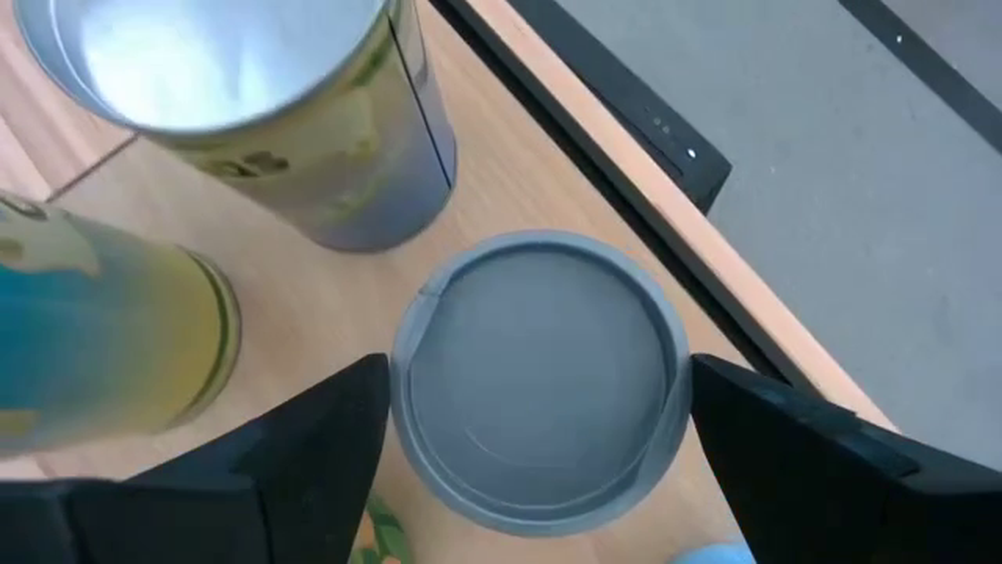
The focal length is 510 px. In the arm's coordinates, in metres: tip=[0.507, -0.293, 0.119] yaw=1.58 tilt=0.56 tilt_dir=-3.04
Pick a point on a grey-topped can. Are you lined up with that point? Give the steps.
Grey-topped can: at (539, 376)
Spot straight below the gripper: (546, 371)
Gap right in the image: about -0.002 m
Gap up in the image: about -0.002 m
Image right, in the arm's axes = (cos(yaw), sin(yaw)) = (cos(1.58), sin(1.58)) = (-0.009, 1.000)
Image up, in the arm's axes = (-sin(yaw), cos(yaw)) = (-1.000, -0.009)
Move = gap right * image right + gap up * image up = -0.002 * (-0.009, 1.000) + (-0.002) * (-1.000, -0.009) = (0.002, -0.002) m
Target = tip + move = (0.507, -0.293) + (0.002, -0.002) = (0.509, -0.295) m
Distance to move = sqrt(0.002^2 + (-0.002)^2) = 0.003 m
Lined up (within 0.02 m)? 0.003 < 0.02, so yes
